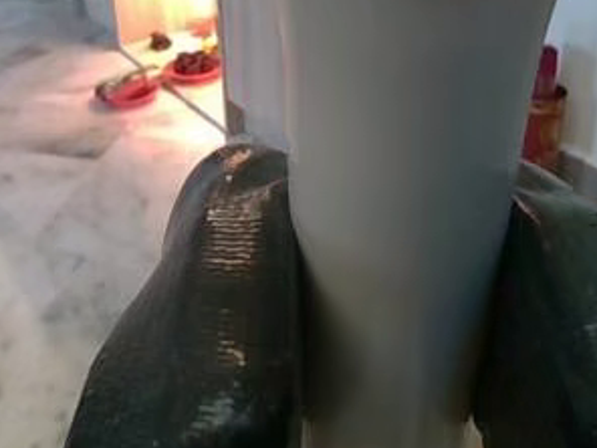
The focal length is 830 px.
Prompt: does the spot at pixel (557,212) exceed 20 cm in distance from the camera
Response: no

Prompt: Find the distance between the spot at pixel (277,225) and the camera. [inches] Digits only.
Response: 2.9

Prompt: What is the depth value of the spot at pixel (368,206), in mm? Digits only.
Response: 68

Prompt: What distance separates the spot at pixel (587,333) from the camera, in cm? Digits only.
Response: 6.4

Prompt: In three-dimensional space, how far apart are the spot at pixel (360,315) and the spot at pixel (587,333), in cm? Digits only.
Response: 2.0

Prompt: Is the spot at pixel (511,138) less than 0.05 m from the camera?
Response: no

